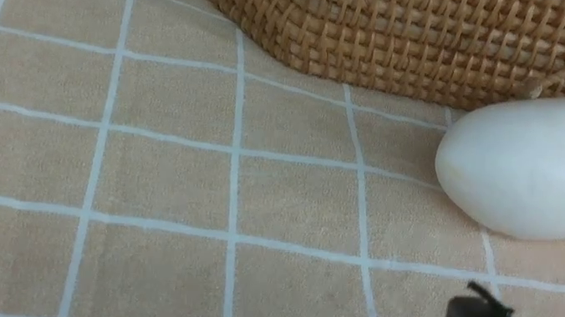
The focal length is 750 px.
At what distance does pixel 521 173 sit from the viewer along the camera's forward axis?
26.3cm

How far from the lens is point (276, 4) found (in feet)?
1.00

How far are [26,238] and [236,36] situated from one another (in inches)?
5.32

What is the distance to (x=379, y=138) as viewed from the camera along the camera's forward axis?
11.98 inches

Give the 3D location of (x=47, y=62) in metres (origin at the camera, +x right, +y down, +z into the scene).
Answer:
(-0.085, -0.035, 0.272)

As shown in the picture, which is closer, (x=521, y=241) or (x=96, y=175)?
(x=96, y=175)

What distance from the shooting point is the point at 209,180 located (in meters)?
0.26

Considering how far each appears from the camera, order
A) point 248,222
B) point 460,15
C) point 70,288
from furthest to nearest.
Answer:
point 460,15 → point 248,222 → point 70,288

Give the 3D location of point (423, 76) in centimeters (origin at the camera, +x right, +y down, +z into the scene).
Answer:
(5.9, -3.4, 31.5)

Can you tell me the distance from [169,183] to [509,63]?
0.15 metres

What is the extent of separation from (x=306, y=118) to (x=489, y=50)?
79 mm

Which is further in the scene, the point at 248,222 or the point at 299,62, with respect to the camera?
the point at 299,62

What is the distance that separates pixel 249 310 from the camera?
0.23 m

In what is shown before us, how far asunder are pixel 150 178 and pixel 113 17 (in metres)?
0.08

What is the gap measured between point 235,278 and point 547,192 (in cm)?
11.4

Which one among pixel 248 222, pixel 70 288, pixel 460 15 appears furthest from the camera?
pixel 460 15

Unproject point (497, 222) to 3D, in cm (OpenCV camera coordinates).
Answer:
(7.8, 2.3, 27.7)

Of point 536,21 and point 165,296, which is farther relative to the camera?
point 536,21

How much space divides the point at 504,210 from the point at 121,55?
153 millimetres

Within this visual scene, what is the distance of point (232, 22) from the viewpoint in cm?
32.4

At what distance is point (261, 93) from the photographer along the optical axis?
0.30 meters

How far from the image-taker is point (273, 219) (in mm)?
256

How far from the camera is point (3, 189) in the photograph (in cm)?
22.9
